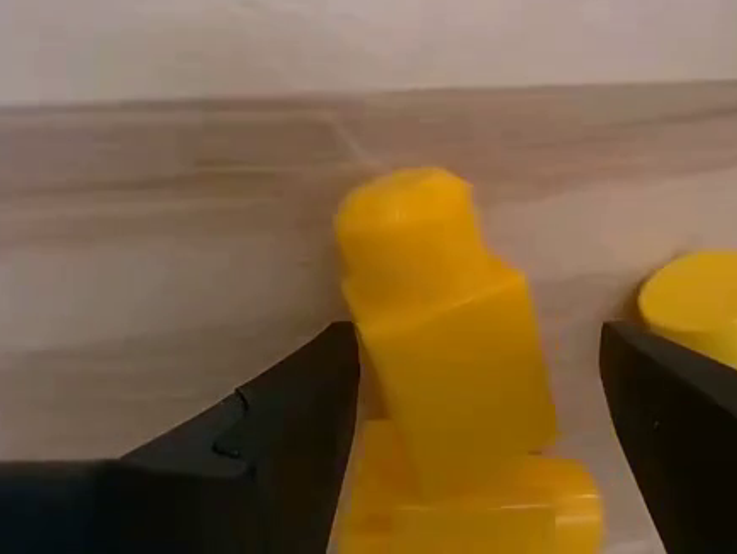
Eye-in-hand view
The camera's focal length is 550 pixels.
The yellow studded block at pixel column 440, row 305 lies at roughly 0.097 m from the camera.
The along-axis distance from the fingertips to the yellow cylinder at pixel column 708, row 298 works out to 0.023 m.
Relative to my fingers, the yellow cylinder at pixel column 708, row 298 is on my right.
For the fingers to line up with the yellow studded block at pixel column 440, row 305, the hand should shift 0.007 m left.
